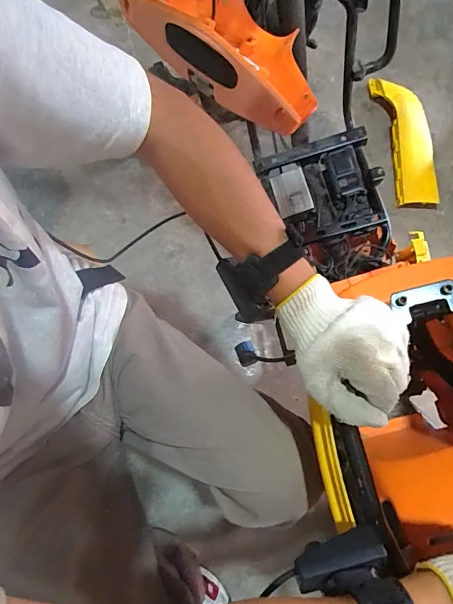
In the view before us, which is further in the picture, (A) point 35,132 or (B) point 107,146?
(B) point 107,146

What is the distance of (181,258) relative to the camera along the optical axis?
1034 mm

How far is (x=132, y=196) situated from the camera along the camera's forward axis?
1042mm

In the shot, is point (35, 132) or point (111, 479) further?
point (111, 479)

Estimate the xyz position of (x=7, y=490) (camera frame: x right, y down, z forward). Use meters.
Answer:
(-0.243, 0.209, 0.444)

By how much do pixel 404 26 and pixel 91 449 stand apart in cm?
141.7

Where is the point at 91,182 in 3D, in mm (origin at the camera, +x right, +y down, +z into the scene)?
(-350, -309, 1032)

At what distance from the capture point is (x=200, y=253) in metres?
1.04

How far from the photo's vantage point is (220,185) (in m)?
0.35

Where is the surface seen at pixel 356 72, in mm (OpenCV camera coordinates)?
(242, -427, 742)

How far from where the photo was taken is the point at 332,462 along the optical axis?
1.235 feet

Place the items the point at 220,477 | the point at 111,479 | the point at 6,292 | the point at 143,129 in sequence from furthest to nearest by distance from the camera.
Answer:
the point at 111,479 > the point at 220,477 > the point at 6,292 > the point at 143,129

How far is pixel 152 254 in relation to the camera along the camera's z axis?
1020 mm

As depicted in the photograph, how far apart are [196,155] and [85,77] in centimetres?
9.8

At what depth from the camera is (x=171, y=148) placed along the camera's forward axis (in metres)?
0.33

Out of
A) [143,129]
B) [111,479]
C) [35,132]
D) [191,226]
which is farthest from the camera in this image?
[191,226]

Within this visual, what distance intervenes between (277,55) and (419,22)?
96.1 cm

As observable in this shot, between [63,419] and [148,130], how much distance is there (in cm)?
34.0

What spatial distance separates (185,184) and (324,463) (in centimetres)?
29.5

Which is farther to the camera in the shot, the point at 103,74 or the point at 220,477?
the point at 220,477

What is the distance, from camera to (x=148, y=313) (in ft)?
1.76

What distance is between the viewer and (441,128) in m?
1.14

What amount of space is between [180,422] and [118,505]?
0.14 metres
